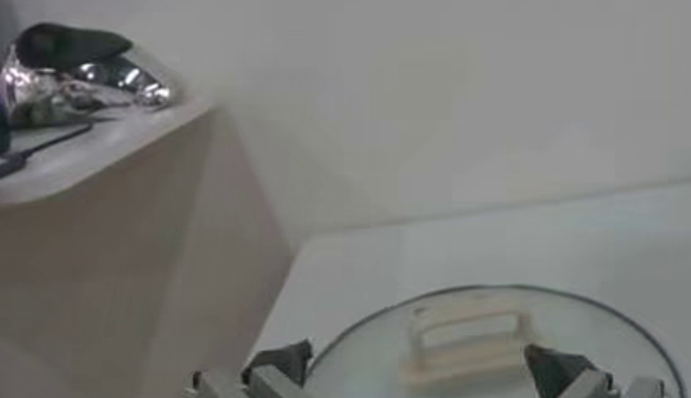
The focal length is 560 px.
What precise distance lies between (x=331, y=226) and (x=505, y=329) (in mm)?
371

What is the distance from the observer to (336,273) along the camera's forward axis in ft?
2.085

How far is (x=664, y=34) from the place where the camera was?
0.604 meters

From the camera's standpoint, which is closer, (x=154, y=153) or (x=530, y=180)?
(x=530, y=180)

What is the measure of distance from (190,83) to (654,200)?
57.5 cm

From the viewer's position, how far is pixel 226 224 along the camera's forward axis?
769 millimetres

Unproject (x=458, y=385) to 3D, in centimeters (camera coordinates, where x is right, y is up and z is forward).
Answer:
(8.6, -14.2, 41.3)

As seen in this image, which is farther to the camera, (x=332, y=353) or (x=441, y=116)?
(x=441, y=116)

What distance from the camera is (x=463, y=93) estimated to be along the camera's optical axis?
0.661 metres

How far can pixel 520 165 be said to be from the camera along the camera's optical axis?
2.236 feet

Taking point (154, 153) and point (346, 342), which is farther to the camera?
point (154, 153)

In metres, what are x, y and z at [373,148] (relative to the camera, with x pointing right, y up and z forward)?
(0.037, 0.063, 0.702)

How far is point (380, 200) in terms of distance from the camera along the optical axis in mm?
726

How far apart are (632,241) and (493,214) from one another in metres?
0.177

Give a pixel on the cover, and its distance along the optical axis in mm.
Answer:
[602,348], 415 mm

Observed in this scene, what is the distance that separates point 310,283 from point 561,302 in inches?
10.75

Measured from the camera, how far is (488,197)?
0.702 meters

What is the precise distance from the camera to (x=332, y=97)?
68.7 centimetres
